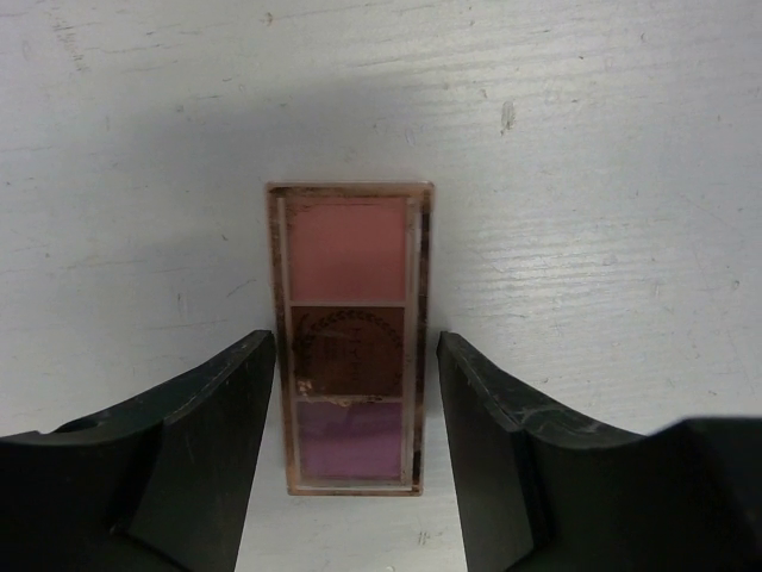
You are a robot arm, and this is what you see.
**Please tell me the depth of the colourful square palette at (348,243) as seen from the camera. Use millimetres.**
141mm from the camera.

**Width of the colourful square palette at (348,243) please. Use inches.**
Roughly 1.9in.

